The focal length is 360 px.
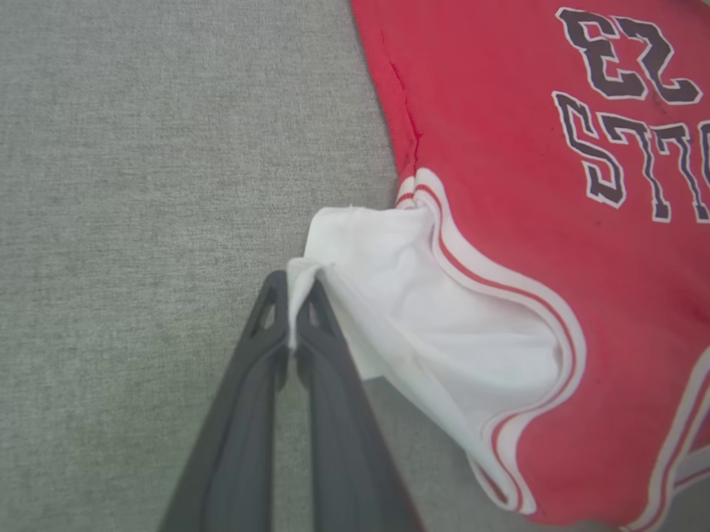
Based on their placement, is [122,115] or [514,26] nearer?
[122,115]

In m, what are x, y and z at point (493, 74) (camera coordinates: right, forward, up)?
(0.075, 0.203, 0.105)

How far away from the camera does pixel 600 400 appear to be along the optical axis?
163 mm

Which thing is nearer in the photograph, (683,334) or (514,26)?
(683,334)

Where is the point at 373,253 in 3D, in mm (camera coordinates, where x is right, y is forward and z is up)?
(7, 141, 5)

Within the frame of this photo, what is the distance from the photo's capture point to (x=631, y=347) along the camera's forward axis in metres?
0.175

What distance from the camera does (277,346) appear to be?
0.074 metres

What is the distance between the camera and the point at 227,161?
0.148 metres

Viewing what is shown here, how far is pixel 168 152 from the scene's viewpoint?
0.467 ft

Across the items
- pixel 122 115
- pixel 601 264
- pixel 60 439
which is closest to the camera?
pixel 60 439

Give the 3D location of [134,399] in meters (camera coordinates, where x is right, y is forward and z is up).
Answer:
(-0.077, 0.118, -0.047)

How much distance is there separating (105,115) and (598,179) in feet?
0.780

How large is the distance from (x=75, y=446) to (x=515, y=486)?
6.27 inches

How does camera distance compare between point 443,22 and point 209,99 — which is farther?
point 443,22

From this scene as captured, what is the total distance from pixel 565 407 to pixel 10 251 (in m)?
0.226

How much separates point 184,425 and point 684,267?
242 mm

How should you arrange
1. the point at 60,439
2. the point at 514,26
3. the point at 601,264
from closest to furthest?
the point at 60,439
the point at 601,264
the point at 514,26

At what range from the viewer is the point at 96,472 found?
0.111 metres

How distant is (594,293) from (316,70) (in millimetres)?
170

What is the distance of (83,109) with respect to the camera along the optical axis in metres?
0.138

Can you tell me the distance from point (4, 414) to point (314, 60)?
0.198 metres

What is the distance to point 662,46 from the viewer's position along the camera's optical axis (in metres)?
0.258

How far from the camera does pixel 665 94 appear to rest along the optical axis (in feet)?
0.779
